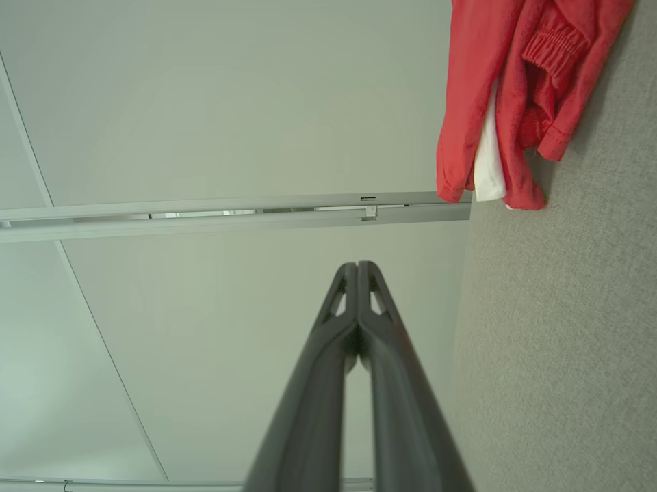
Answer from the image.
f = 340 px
Please compare point (105, 243) and point (508, 240) and say which is nearer to the camera.
Point (508, 240)
Distance from camera to point (402, 136): does it exceed 40 inches? Reply YES or NO.
NO
depth of point (337, 233)
30.5 inches
Tell me which of point (631, 145) and point (68, 142) is more distant from the lens.
Point (68, 142)
What's the spatial distance between point (379, 115) and point (68, 142)?
25.9 inches
What's the z-distance of point (379, 115) from the camera?
26.7 inches
Now find how far point (631, 145) is from point (105, 243).
37.2 inches
